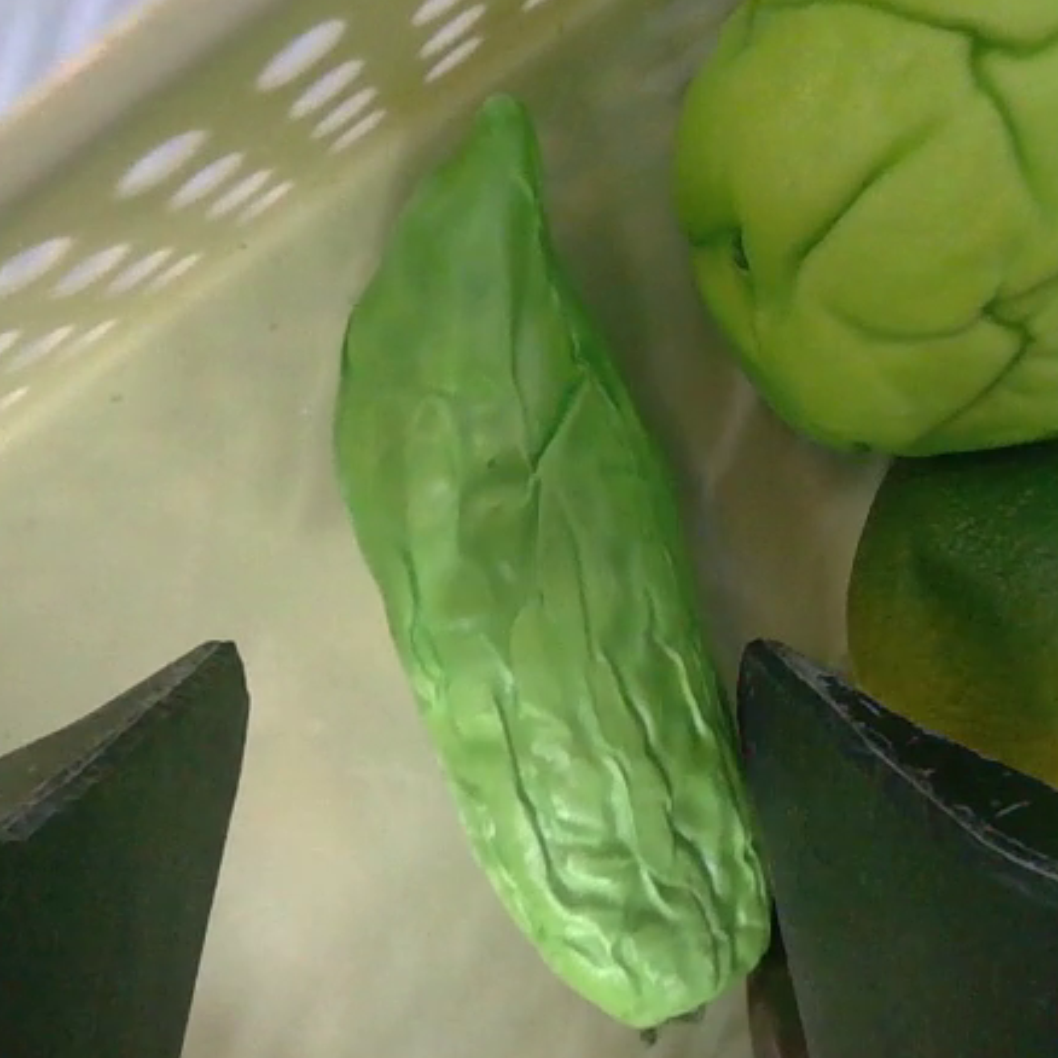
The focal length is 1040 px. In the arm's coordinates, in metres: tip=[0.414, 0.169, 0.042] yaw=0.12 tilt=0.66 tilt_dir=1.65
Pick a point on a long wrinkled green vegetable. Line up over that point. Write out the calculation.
Long wrinkled green vegetable: at (539, 588)
Going straight down, the gripper lands at: (490, 660)
Offset right in the picture ≈ 0.005 m
Offset up in the picture ≈ 0.016 m
Picture right, in the arm's axes = (cos(yaw), sin(yaw)) = (cos(0.12), sin(0.12)) = (0.993, 0.120)
Picture up, in the arm's axes = (-sin(yaw), cos(yaw)) = (-0.120, 0.993)
Move = offset right × picture right + offset up × picture up = 0.005 × (0.993, 0.120) + 0.016 × (-0.120, 0.993) = (0.003, 0.016) m
Goal = tip + move = (0.414, 0.169) + (0.003, 0.016) = (0.417, 0.185) m
Distance to move = √(0.003² + 0.016²) = 0.016 m
Lined up before the move (within 0.02 m)? 0.016 < 0.02, so yes
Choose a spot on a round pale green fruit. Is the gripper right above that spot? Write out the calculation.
Round pale green fruit: at (1020, 175)
Going straight down, the gripper lands at: (490, 660)
Offset right in the picture ≈ 0.046 m
Offset up in the picture ≈ 0.061 m
Picture right, in the arm's axes = (cos(yaw), sin(yaw)) = (cos(0.12), sin(0.12)) = (0.993, 0.120)
Picture up, in the arm's axes = (-sin(yaw), cos(yaw)) = (-0.120, 0.993)
Move = offset right × picture right + offset up × picture up = 0.046 × (0.993, 0.120) + 0.061 × (-0.120, 0.993) = (0.038, 0.066) m
Goal = tip + move = (0.414, 0.169) + (0.038, 0.066) = (0.452, 0.235) m
Distance to move = √(0.038² + 0.066²) = 0.076 m
Lined up (within 0.02 m)? 0.076 ≥ 0.02, so no
